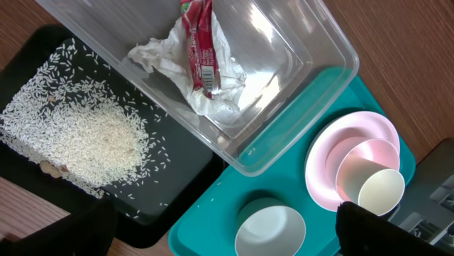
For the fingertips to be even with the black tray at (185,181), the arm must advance 217 mm.
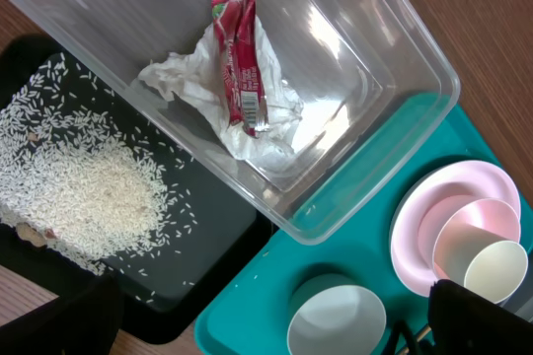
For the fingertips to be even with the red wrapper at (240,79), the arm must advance 212 mm.
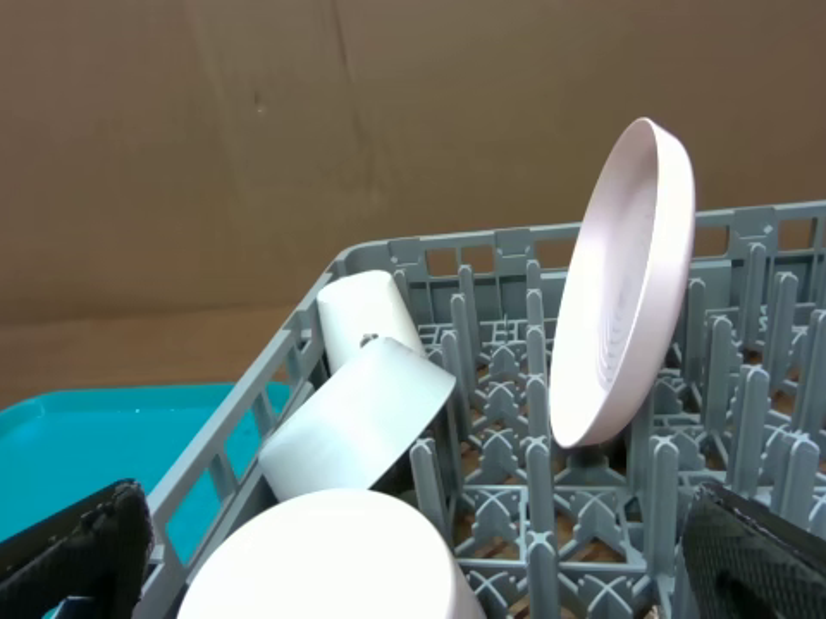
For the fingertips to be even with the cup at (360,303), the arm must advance 282 mm.
